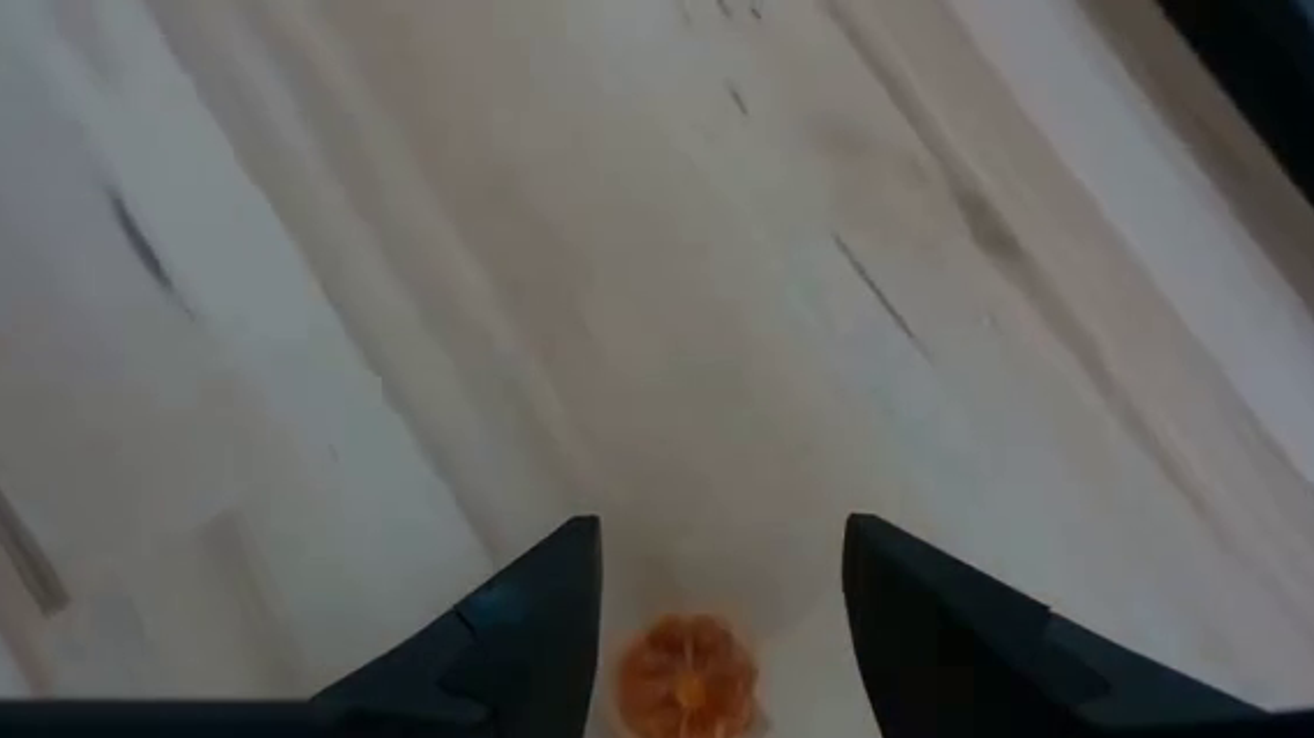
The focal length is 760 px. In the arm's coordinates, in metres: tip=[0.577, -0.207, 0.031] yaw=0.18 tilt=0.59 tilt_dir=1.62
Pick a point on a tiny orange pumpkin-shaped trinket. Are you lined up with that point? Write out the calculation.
Tiny orange pumpkin-shaped trinket: pixel (690, 672)
Where the gripper would land: (695, 556)
Gap right in the image ≈ 0.000 m
Gap up in the image ≈ -0.019 m
Image right, in the arm's axes = (cos(yaw), sin(yaw)) = (cos(0.18), sin(0.18)) = (0.984, 0.179)
Image up, in the arm's axes = (-sin(yaw), cos(yaw)) = (-0.179, 0.984)
Move = gap right × image right + gap up × image up = 0.000 × (0.984, 0.179) + (-0.019) × (-0.179, 0.984) = (0.003, -0.019) m
New position = tip + move = (0.577, -0.207) + (0.003, -0.019) = (0.580, -0.226) m
Distance to move = √(0.003² + (-0.019)²) = 0.019 m
Lined up (within 0.02 m)? 0.019 < 0.02, so yes
